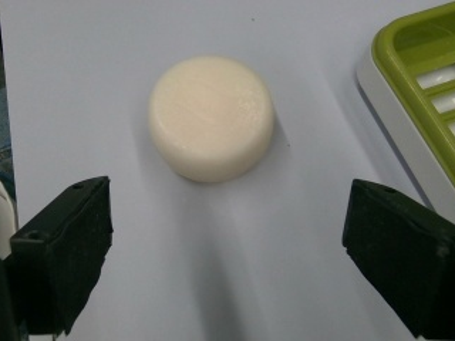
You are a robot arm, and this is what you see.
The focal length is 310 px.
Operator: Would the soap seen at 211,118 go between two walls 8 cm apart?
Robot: Yes.
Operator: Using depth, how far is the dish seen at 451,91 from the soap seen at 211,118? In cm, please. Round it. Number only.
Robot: 15
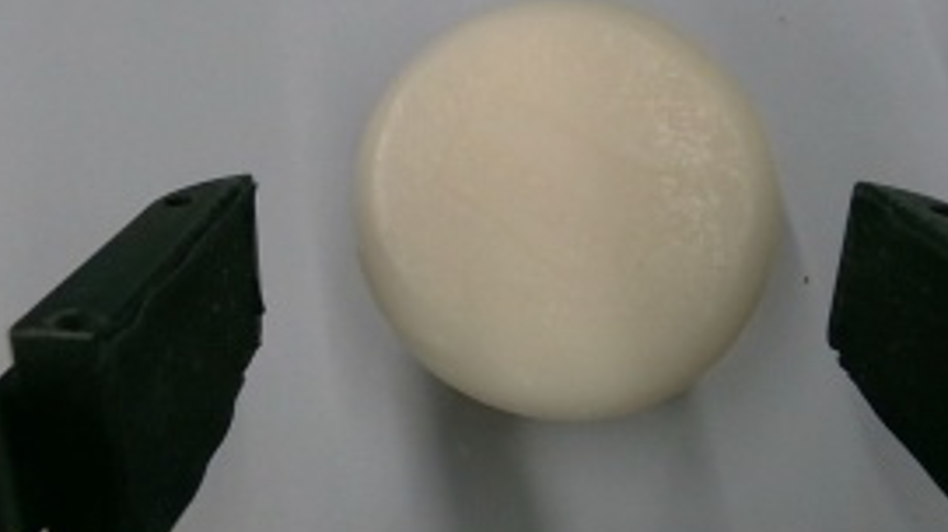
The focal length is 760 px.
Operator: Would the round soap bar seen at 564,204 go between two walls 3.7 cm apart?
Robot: No.
